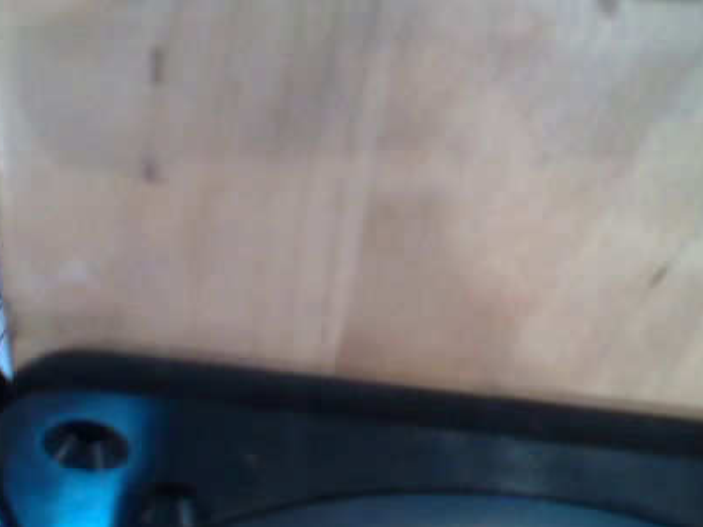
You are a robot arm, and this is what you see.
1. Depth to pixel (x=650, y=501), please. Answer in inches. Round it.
About 6 in.
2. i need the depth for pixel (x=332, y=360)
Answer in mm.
Close to 138 mm.
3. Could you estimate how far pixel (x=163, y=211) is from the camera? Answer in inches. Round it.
5 in or so.
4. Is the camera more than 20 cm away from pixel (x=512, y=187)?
No.
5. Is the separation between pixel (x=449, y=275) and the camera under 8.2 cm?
No.
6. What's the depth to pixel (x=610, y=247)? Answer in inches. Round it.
5 in.
